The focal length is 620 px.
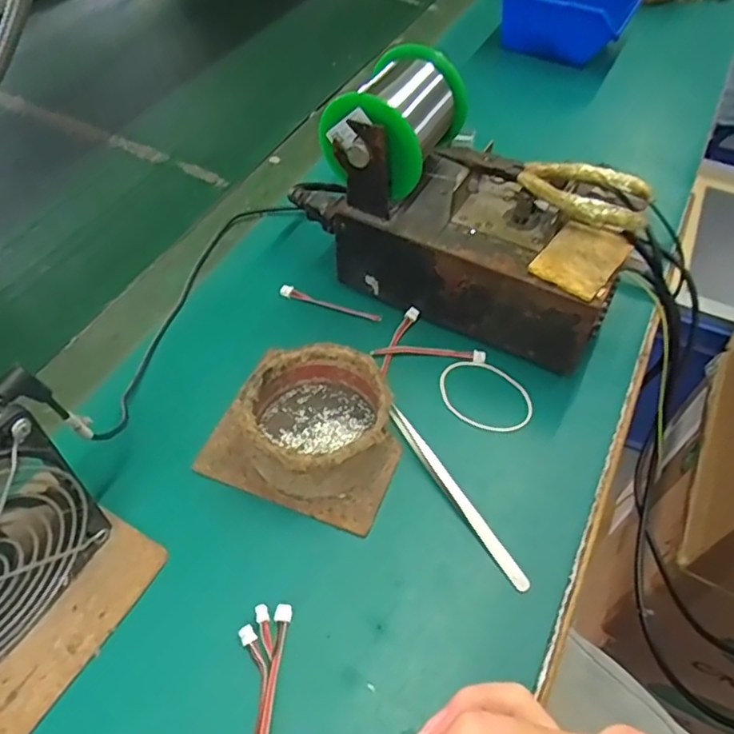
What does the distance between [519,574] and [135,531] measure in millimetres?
208

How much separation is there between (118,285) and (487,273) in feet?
0.918

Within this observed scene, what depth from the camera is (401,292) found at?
1.413 feet

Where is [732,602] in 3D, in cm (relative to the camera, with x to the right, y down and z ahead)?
(35.9, 23.2, 60.9)

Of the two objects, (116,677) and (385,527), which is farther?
(385,527)

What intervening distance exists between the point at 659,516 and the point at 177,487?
62.1 centimetres

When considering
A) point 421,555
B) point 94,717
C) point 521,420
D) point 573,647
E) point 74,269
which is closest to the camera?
point 94,717

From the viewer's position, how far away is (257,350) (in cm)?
42.8

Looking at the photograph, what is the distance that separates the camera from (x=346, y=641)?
0.307 m

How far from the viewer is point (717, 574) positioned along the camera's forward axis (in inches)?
23.41

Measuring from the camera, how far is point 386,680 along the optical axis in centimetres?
29.8

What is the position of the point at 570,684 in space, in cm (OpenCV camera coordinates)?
(16.2, 25.3, 49.2)

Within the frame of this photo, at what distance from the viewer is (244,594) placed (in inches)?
12.46

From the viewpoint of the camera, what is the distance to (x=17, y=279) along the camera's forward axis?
467mm

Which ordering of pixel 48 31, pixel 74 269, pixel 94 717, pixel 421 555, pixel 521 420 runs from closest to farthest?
pixel 94 717, pixel 421 555, pixel 521 420, pixel 74 269, pixel 48 31

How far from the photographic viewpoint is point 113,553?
12.90 inches

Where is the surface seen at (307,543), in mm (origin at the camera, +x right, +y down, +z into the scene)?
(-32, 95, 335)

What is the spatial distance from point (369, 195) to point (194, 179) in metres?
0.217

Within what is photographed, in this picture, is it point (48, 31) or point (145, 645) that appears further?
point (48, 31)

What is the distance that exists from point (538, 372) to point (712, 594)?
14.96 inches

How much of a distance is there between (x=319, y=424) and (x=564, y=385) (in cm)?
16.3

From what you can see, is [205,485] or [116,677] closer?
[116,677]

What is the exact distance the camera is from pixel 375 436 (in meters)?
0.333
